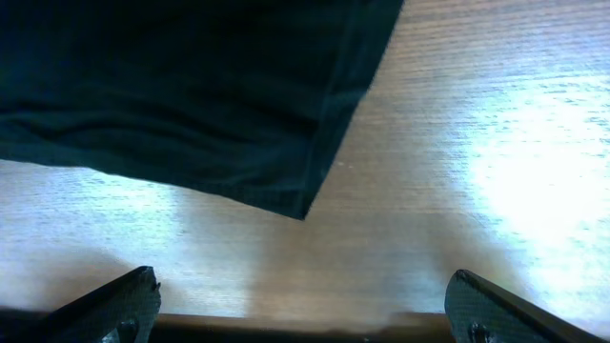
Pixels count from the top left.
Input: Camera-to-surface at (314, 162) range in metres? Reply in plain English.
Output: The depth is 0.179 m.
Input: For the surface at (49, 164) and the garment at (191, 95), which is farther from the camera? Reply in plain English.
Output: The surface at (49, 164) is deeper.
Input: Between the surface at (228, 91) and the garment at (191, 95), what's the distance in metres? Reply in plain English.
Output: Straight line: 0.022 m.
Input: Now find how far the surface at (101, 28) is from the surface at (314, 162). [metres] Reply in plain English.
Output: roughly 0.131 m
Input: The surface at (475, 292) and the surface at (132, 192): which of them is farther from the lens? Reply in plain English.
Output: The surface at (132, 192) is more distant.
Input: Range to the surface at (228, 91) in metres? Reply in plain English.
Output: 0.165 m.
Input: How far is it from the surface at (132, 192) over to the surface at (548, 269) in metres? Reply in plain English.
Output: Close to 0.281 m.
